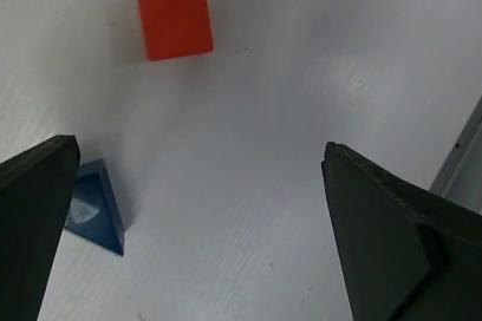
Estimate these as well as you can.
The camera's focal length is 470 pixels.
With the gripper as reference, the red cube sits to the left.
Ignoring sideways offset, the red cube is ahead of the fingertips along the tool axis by 7.3 centimeters.
